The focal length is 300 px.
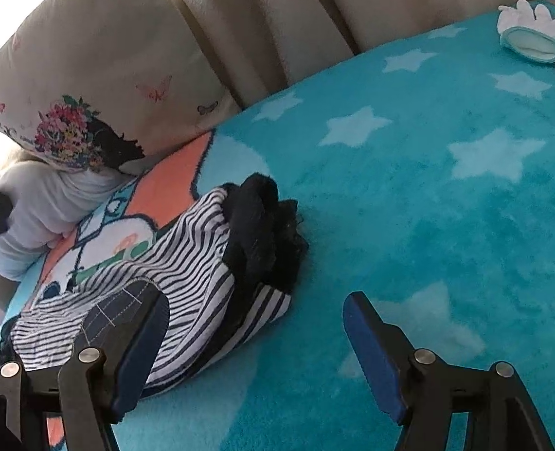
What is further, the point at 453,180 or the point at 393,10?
the point at 393,10

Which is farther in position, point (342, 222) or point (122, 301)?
point (122, 301)

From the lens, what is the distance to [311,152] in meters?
0.23

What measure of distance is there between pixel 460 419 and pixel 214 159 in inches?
11.91

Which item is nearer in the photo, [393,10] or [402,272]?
[402,272]

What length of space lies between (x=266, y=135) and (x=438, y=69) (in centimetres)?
18.2

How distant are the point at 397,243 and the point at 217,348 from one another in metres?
0.10

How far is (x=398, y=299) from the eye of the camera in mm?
125

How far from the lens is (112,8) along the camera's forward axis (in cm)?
19.9

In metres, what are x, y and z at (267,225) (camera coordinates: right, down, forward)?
(-0.004, 0.000, 0.138)

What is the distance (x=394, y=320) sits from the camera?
0.12m

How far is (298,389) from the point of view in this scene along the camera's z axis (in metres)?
0.12

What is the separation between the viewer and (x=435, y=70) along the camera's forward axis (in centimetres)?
21.9

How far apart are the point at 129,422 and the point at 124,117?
0.31 meters

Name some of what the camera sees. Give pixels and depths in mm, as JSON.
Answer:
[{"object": "bed", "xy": [432, 221], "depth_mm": 139}, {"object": "dark waistband", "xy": [267, 231], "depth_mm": 137}]

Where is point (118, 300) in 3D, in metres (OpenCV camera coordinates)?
(-0.132, 0.065, 0.221)

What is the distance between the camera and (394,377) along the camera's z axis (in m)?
0.07

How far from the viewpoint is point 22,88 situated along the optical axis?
0.749ft
